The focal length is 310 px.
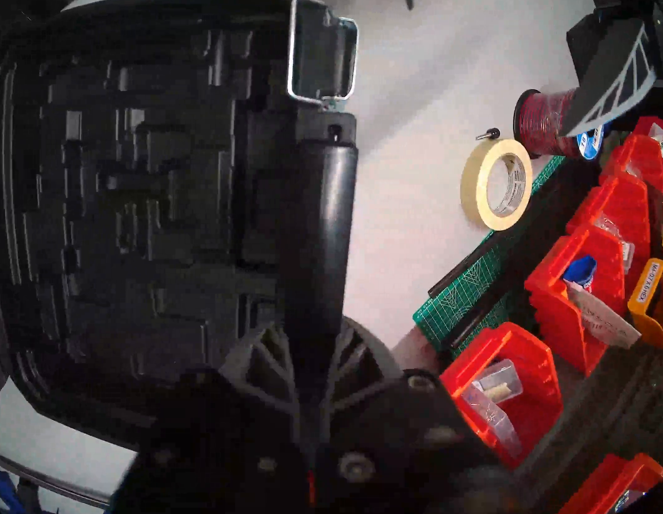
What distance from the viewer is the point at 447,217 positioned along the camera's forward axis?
1.221 ft

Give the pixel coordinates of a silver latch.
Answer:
[321,56]

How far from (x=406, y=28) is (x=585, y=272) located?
33.0 cm

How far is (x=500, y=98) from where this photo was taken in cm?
36.0

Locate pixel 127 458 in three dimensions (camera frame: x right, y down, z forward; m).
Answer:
(-0.218, 0.224, 0.283)

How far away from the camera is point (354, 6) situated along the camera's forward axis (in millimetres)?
253

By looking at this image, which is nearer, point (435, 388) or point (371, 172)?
point (435, 388)

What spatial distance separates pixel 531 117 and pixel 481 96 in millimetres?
82

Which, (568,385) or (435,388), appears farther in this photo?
(568,385)

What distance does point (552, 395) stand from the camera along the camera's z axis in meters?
0.308

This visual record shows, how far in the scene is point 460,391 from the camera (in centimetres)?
28.2

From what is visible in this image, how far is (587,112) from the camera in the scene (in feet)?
0.348

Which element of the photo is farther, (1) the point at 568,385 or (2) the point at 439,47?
(1) the point at 568,385

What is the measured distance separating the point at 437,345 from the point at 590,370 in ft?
0.645

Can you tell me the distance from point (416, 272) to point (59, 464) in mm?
468

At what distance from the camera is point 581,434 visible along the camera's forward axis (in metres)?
0.319

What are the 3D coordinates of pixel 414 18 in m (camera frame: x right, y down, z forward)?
(0.091, -0.249, 0.282)

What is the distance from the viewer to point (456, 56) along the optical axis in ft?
1.036
